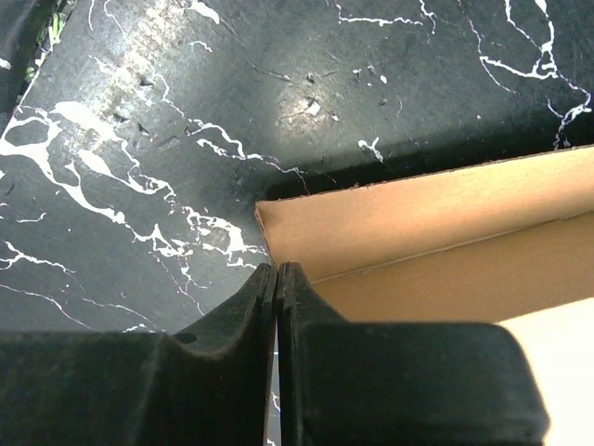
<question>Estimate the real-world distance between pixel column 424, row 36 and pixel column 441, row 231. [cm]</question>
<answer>about 9.0 centimetres</answer>
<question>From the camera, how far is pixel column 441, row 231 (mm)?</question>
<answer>about 180 millimetres</answer>
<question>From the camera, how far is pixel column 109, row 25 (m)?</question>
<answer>about 0.141 metres</answer>
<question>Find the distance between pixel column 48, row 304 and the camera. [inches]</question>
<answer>about 7.3 inches</answer>
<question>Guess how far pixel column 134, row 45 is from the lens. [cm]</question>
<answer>about 14.5 centimetres</answer>
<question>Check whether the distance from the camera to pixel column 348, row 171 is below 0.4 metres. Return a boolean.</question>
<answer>true</answer>
